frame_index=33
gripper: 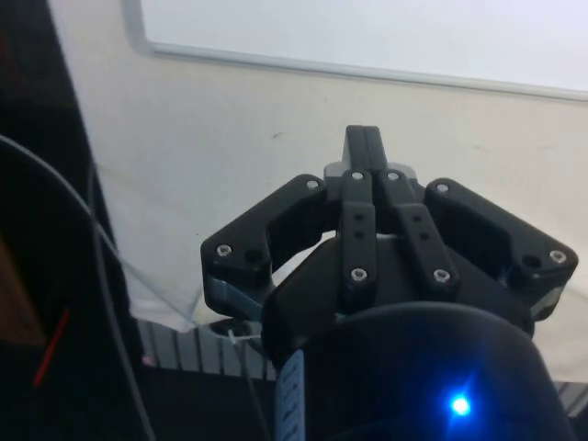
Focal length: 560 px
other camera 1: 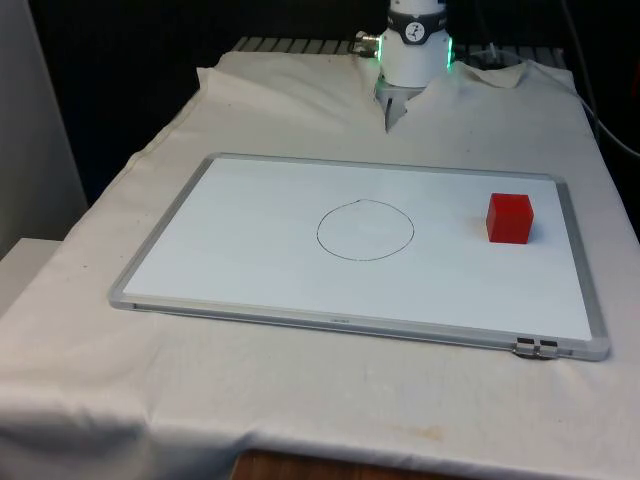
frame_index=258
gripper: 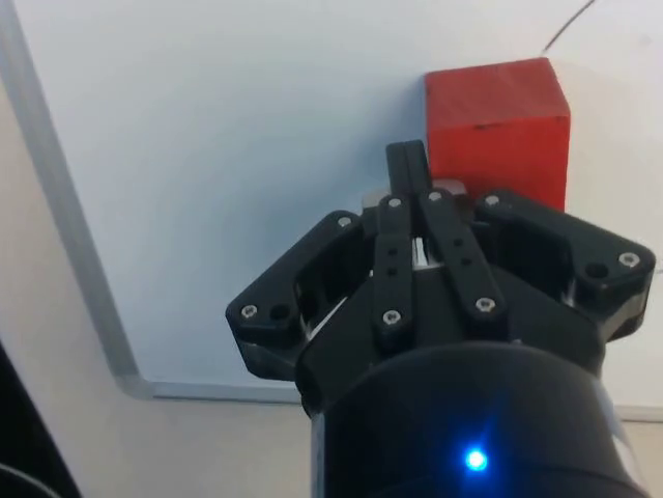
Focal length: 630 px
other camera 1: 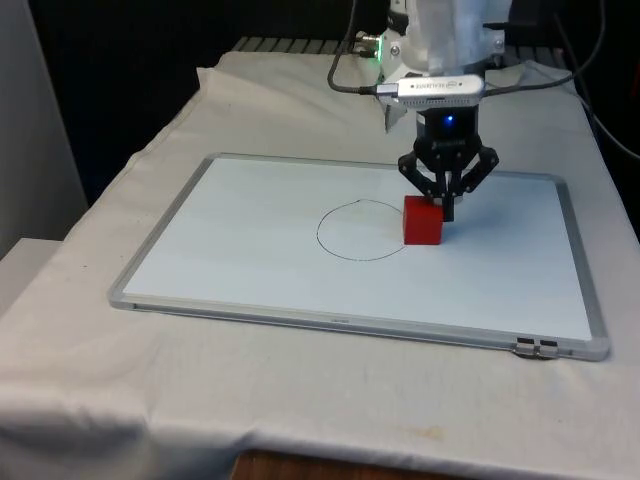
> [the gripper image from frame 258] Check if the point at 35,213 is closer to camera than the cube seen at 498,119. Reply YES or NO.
NO
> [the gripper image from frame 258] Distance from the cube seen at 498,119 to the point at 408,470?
14.2 cm
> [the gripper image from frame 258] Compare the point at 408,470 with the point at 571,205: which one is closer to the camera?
The point at 408,470
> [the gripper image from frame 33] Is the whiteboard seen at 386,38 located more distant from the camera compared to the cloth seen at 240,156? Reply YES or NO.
NO
